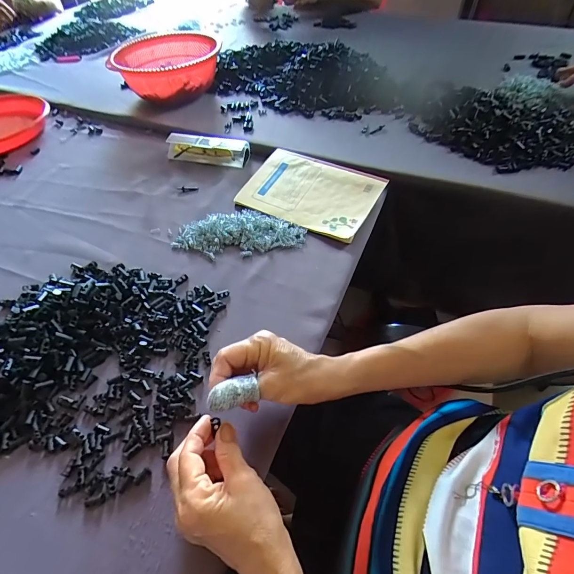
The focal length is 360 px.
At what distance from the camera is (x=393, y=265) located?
799 millimetres

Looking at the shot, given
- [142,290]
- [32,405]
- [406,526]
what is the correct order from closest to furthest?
[406,526]
[32,405]
[142,290]

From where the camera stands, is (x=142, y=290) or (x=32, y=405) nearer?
(x=32, y=405)

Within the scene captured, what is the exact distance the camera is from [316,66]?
767 millimetres

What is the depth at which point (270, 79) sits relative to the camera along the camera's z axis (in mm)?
846

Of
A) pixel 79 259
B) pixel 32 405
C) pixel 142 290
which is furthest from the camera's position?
pixel 79 259

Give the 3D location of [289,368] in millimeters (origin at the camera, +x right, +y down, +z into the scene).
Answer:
(2, 69, 306)

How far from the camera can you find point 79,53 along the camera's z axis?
43.16 inches

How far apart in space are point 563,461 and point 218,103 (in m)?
0.847

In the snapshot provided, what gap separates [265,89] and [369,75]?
242mm

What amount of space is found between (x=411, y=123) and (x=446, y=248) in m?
0.255

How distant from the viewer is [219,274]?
1.598 ft

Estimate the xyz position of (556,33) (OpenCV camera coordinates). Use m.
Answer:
(0.721, -0.677, 0.955)

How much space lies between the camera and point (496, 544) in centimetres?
24.3

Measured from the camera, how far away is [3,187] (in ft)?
2.176

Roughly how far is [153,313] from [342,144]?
1.645 ft

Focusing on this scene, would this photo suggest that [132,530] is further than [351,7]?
No

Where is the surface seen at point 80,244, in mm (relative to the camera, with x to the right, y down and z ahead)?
(-318, -65, 549)

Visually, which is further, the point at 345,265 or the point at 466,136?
the point at 466,136

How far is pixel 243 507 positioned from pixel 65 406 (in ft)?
0.767

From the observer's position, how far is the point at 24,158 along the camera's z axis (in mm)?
721

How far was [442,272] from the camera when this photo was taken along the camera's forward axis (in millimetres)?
787

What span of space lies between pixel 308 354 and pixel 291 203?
0.317 metres
